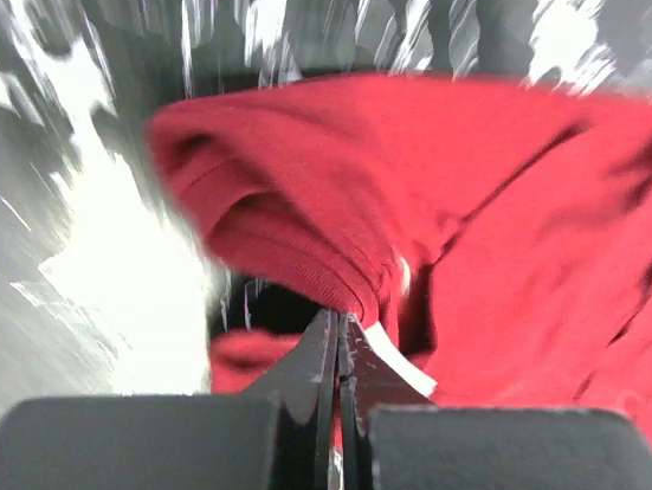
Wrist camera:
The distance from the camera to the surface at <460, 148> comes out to 25.9 cm.
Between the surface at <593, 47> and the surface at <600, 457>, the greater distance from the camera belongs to the surface at <593, 47>.
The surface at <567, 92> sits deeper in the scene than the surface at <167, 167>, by 5.8 cm.
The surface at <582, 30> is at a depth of 26.9 cm.
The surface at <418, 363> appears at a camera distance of 28.7 cm.
